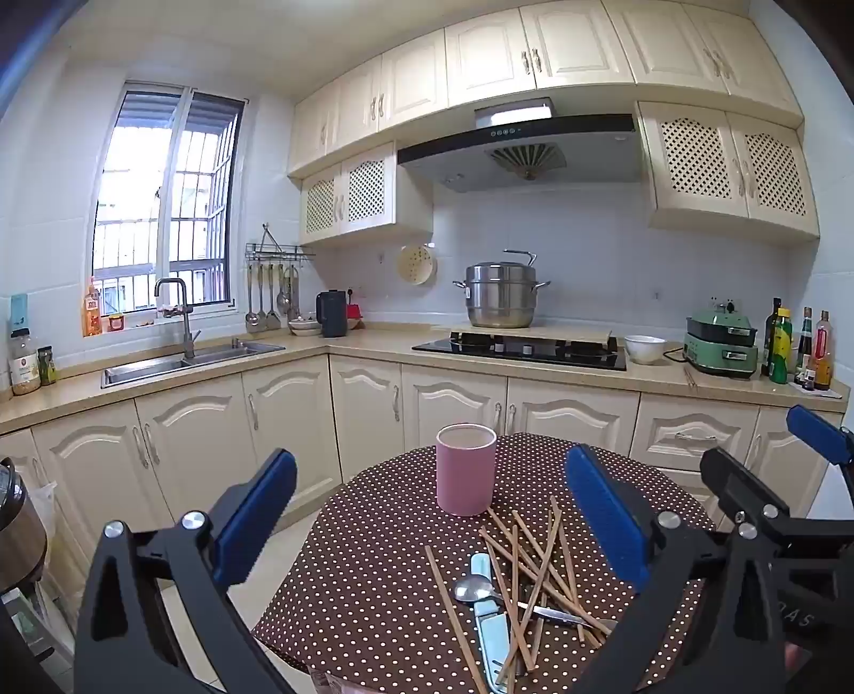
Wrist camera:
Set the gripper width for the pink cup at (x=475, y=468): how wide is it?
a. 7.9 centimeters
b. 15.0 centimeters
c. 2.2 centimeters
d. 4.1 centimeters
a. 7.9 centimeters
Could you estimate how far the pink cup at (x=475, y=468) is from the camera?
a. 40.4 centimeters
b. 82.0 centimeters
a. 40.4 centimeters
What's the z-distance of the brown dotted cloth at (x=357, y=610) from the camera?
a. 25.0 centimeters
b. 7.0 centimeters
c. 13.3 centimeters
a. 25.0 centimeters
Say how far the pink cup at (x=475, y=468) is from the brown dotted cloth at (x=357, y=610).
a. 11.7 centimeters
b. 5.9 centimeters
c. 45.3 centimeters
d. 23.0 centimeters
d. 23.0 centimeters
